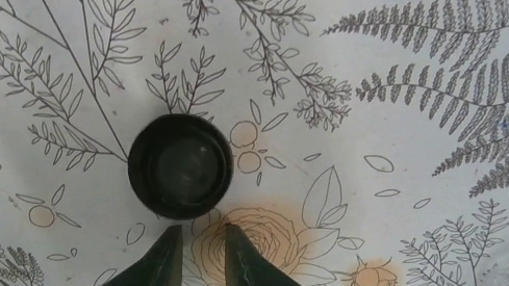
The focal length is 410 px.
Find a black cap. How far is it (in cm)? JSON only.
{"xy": [180, 157], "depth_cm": 12.9}
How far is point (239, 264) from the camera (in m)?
0.101
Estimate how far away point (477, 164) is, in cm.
14.5
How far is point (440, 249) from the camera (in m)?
0.163
